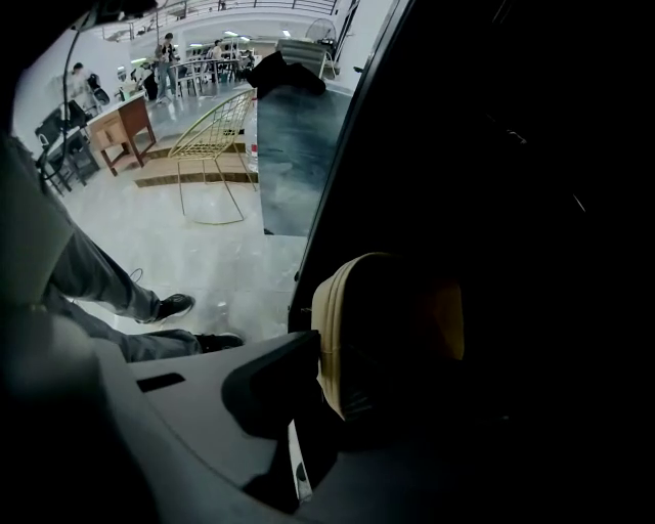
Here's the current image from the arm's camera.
> Any idea how far pixel [275, 245] is from pixel [216, 282]? Give it in cm. Reply in plain English.
40.8 cm or so.
> Which is further into the scene, pixel [192, 174] or pixel [273, 151]? Reply in plain English.
pixel [192, 174]
> 200 cm: is pixel [275, 245] farther than that from the camera? (Y/N)
N.
> Where along the depth axis is pixel [279, 197], counting from the camera? Give it in cm. Reply in plain English.
I'd estimate 69.5 cm.
> What is the Euclidean distance between pixel [192, 174] and pixel [279, 197]? Give it in cm. Reply in plain English.
Close to 96.2 cm.
